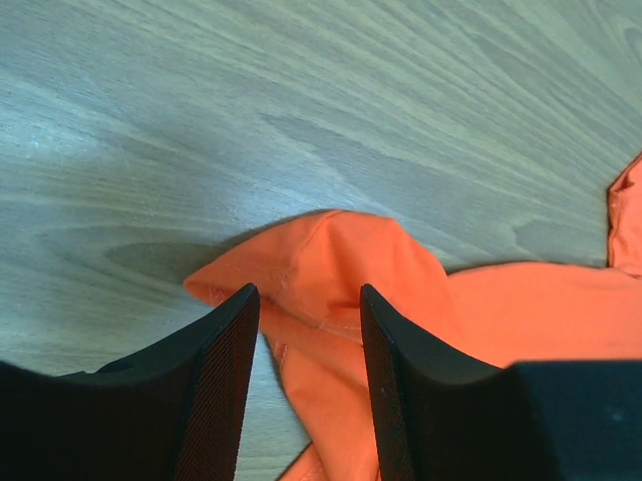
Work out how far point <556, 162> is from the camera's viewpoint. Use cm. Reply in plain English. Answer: Measured from the camera, point <556, 162> is 28.2 cm away.
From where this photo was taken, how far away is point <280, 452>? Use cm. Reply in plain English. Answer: The range from the camera to point <280, 452> is 21.4 cm.
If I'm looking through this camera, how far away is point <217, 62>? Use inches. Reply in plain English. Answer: Point <217, 62> lies at roughly 6.5 in from the camera.
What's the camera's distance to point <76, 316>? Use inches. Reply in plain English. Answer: Measured from the camera, point <76, 316> is 6.2 in away.
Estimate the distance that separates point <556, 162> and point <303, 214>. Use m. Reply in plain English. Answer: The segment joining point <556, 162> and point <303, 214> has a length of 0.203 m.
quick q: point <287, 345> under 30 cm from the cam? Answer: Yes
